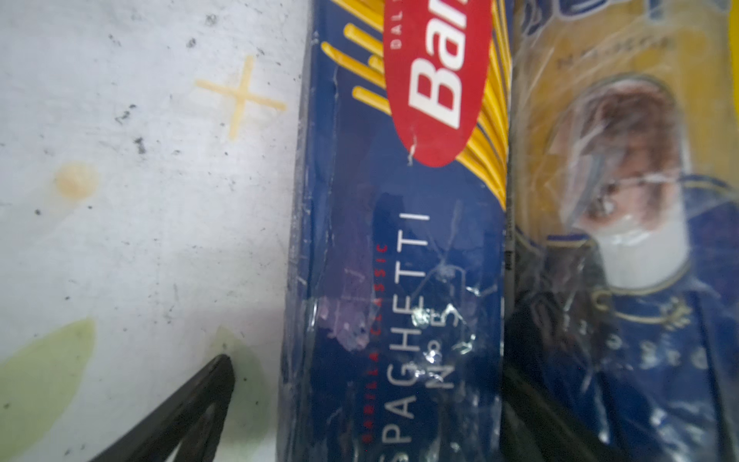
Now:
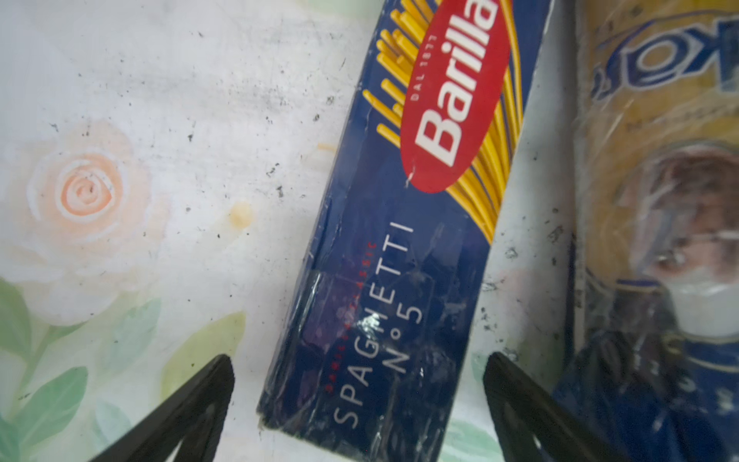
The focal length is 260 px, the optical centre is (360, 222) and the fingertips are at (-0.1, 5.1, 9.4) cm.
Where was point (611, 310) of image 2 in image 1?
[541, 270]
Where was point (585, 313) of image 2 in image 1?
[515, 275]
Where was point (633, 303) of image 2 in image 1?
[563, 259]
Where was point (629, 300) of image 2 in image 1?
[559, 257]
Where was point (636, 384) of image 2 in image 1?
[565, 347]
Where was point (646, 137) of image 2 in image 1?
[577, 74]
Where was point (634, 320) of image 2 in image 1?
[563, 278]
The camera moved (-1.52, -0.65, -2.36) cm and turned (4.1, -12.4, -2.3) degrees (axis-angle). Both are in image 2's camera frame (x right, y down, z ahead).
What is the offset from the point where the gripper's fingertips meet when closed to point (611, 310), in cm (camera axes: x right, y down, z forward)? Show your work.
Same point in image 1: (541, 270)
Lens distortion: small
Corrected for the turn = (541, 270) rotated by (-4.1, 12.4, 2.3) degrees = (643, 312)
Shift in x = 643 − 611 = 32 px
Pixels from centre = 643 − 360 = 283 px
Depth = (focal length × move right − pixels from centre × move ahead) / shift = (260 × (-1.52) − 283 × (-2.36)) / 32 = (-395.2 − (-667.88)) / 32 = 272.68 / 32 = 8.5 cm
Right of the camera ≈ 8.3 cm
Down from the camera ≈ 2.7 cm
From the fingertips = (right, down, depth) − fingertips = (8.3, 2.7, 8.5) − (-0.1, 5.1, 9.4) = (8.4, -2.4, -0.9) cm
Would the fingertips close on that exact spot? no
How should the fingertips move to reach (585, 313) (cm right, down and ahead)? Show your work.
Same point in image 1: (515, 275)
Lens distortion: small
Corrected for the turn = (515, 275) rotated by (-4.1, 12.4, 2.3) degrees = (605, 315)
Shift in x = 605 − 585 = 20 px
Pixels from centre = 605 − 360 = 245 px
Depth = (focal length × move right − pixels from centre × move ahead) / shift = (260 × (-1.52) − 245 × (-2.36)) / 20 = (-395.2 − (-578.2)) / 20 = 183 / 20 = 9.2 cm
Right of the camera ≈ 8.0 cm
Down from the camera ≈ 3.0 cm
From the fingertips = (right, down, depth) − fingertips = (8.0, 3.0, 9.2) − (-0.1, 5.1, 9.4) = (8.1, -2.1, -0.2) cm
Would the fingertips close on that exact spot? no
